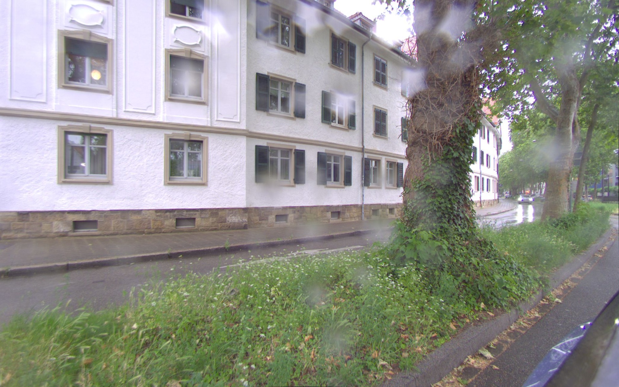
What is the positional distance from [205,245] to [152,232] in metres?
3.42

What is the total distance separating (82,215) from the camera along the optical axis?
10518mm

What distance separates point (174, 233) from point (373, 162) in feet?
38.9

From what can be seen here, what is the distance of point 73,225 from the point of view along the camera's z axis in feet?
34.4

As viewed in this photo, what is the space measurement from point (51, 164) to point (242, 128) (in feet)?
20.7

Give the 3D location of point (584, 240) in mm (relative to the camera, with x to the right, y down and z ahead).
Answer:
(6317, 1099, 7245)

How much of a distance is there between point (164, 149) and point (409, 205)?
955 cm

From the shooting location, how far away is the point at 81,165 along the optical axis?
11.0 meters

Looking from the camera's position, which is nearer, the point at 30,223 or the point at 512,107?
the point at 30,223

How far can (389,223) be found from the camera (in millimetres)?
4532

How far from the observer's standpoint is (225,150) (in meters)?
12.5

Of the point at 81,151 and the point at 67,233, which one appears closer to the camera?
the point at 67,233

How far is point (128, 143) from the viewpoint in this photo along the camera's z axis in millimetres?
11133

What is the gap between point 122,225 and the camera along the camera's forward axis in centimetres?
1096

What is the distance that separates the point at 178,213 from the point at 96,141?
3.69 m

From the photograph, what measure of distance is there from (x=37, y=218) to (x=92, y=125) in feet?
10.7

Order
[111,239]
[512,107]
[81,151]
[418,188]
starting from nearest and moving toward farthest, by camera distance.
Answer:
[418,188], [111,239], [81,151], [512,107]

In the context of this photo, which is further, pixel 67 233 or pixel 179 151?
pixel 179 151

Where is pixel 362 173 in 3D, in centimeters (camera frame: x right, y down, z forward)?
(316, -88, 1776)

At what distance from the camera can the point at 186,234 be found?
1111 cm

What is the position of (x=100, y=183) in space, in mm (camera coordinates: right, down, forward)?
(-6889, -207, 10763)

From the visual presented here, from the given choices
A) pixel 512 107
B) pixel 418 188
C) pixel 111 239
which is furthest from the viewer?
pixel 512 107

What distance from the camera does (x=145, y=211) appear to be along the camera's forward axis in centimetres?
1127
